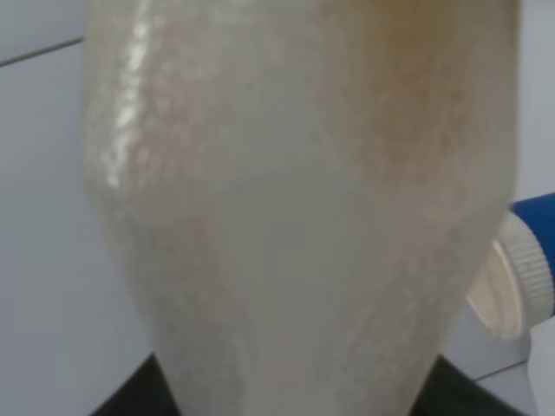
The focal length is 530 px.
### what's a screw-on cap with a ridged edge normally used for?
closing a bottle or tube

### Quick one: depth of the surface at [476, 358] in inches? Roughly is fine. Digits only.
18

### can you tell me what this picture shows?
a big, blurry, off-white shiny object fills the middle of the view, with a blue thing with a ridged white end to the right, a pale surface behind and dark gripper parts at the bottom.

### Does the surface at [97, 365] lie beyond 9 inches of the camera?
yep

### Between the surface at [488, 356] and the point @ [519, 269], which is nearer the lens?
point @ [519, 269]

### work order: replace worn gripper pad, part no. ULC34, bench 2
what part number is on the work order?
the part number is ULC34.

